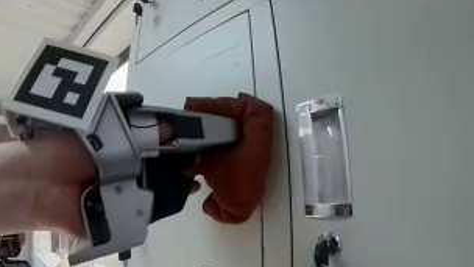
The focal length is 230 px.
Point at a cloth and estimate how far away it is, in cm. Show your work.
Pixel: (234, 163)
Endpoints: (195, 160), (273, 158)
Apparent size = √((273 - 195)² + (160 - 158)²) = 78 px
Actual size ≈ 7.2 cm
Distance from the camera = focal length · actual size / apparent size = 230 · 7.2 / 78 = 21.2 cm
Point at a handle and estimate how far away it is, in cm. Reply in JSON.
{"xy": [321, 160], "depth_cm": 20.5}
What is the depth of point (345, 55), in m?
0.19
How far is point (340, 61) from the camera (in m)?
0.20
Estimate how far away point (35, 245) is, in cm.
305.0
